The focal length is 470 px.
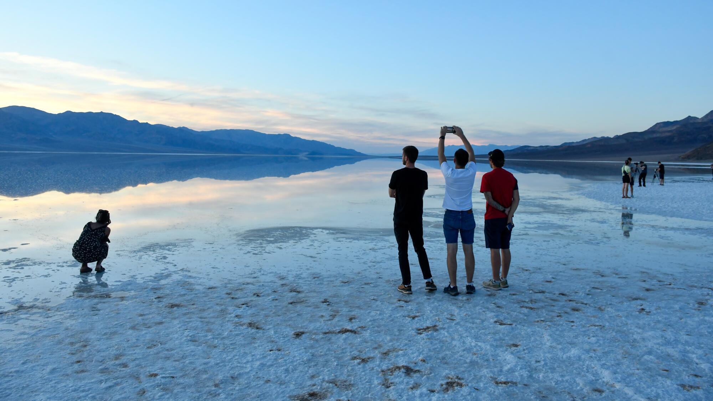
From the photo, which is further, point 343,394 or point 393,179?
point 393,179

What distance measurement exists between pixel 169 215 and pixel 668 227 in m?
12.3

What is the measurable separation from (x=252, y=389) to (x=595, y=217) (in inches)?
457

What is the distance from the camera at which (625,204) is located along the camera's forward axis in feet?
52.6

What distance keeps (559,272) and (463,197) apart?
87.5 inches

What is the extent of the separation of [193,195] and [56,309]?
13501 mm

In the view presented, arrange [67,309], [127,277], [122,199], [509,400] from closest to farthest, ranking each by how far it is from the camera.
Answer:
1. [509,400]
2. [67,309]
3. [127,277]
4. [122,199]

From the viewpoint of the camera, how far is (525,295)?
555cm

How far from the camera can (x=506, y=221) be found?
580cm

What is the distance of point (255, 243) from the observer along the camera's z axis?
892 centimetres

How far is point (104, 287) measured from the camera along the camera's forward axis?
5953 millimetres

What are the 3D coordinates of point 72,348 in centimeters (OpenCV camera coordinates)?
(-240, 125, 400)

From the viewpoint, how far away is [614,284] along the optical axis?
6055 millimetres

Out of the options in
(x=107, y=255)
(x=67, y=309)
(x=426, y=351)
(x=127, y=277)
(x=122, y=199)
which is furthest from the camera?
(x=122, y=199)

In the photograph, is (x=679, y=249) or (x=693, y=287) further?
(x=679, y=249)

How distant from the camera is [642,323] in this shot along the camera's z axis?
460cm

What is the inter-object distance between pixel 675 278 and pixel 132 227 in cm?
1029

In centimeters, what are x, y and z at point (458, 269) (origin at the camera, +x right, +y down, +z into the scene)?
(150, 101, 698)

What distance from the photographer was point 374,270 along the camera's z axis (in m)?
6.83

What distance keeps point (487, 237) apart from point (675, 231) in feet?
22.5

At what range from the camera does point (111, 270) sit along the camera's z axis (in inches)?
271

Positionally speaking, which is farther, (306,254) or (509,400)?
(306,254)

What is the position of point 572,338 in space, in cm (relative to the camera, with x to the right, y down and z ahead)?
(192, 123, 422)
